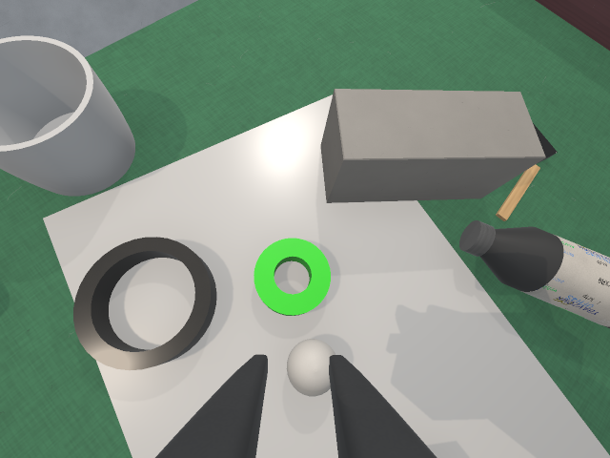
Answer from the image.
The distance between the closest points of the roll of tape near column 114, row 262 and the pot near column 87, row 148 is 0.067 m.
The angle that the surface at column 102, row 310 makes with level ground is 90 deg.
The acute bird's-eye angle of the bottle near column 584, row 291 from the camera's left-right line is 23 deg.
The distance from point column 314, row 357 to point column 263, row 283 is 0.070 m.
